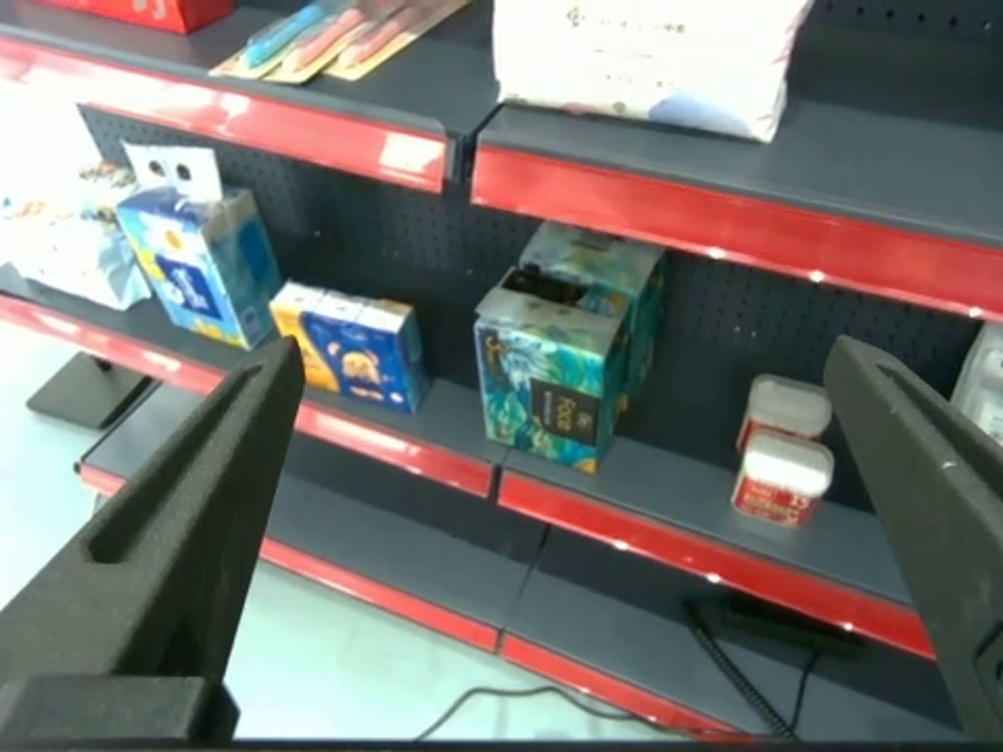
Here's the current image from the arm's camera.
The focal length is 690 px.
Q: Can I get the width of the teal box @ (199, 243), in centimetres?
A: It's about 14.9 cm across.
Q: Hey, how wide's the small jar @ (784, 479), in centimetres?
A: Close to 7.8 cm.
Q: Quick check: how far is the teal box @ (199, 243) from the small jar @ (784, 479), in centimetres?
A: Just about 64.4 cm.
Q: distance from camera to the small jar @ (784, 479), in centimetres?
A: About 65.9 cm from the camera.
